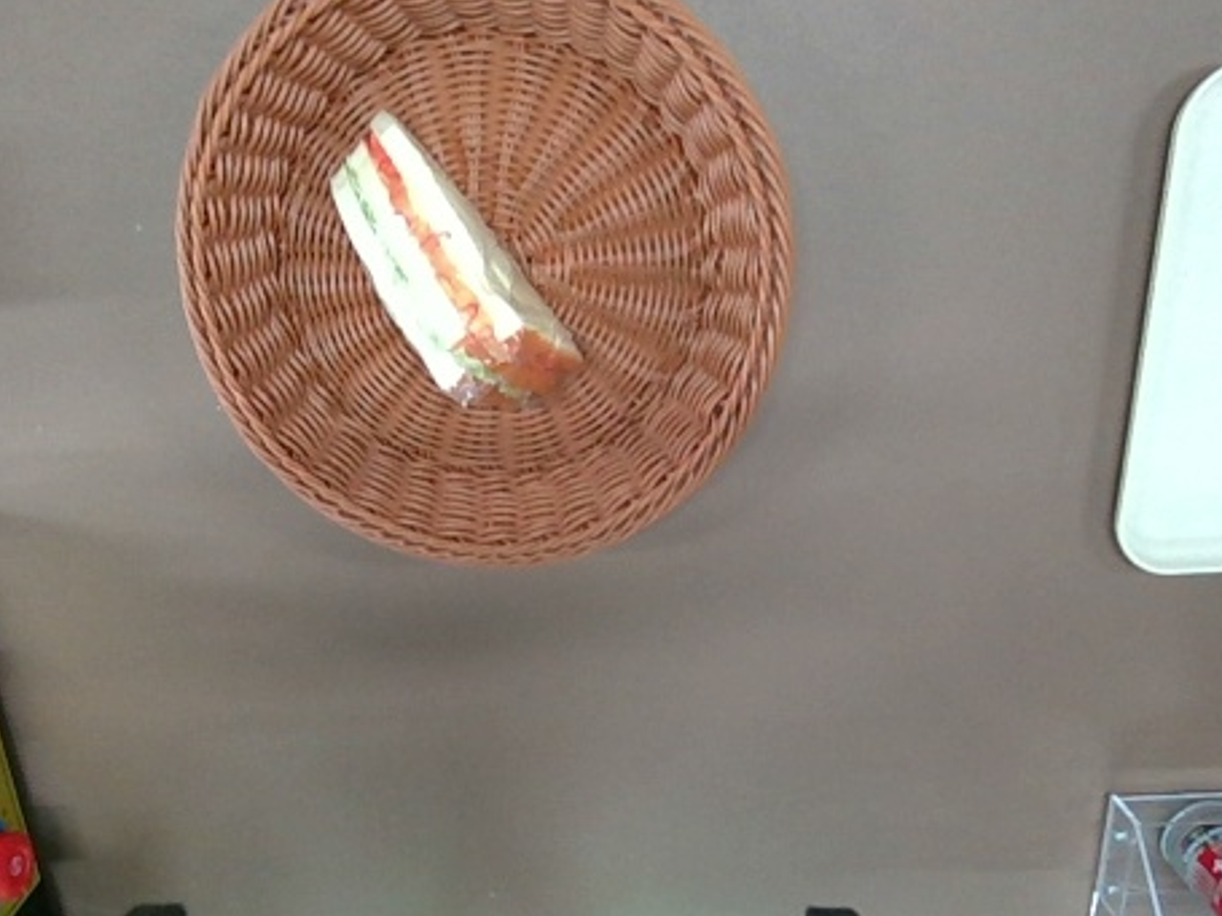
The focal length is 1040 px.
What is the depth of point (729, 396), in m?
0.515
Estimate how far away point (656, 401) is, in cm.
55.4
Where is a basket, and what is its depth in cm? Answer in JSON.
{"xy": [640, 415], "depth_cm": 55.7}
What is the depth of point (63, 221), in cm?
54.2
